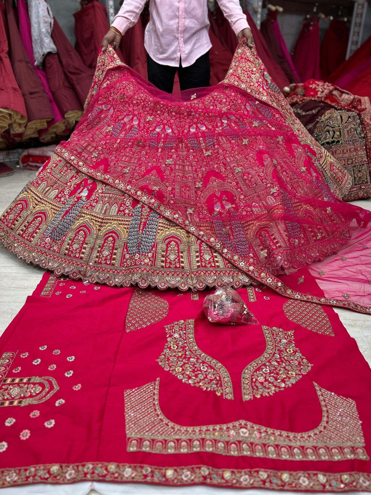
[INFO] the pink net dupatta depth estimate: 2.4 m
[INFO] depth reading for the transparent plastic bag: 2.0 m
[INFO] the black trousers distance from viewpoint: 3.0 m
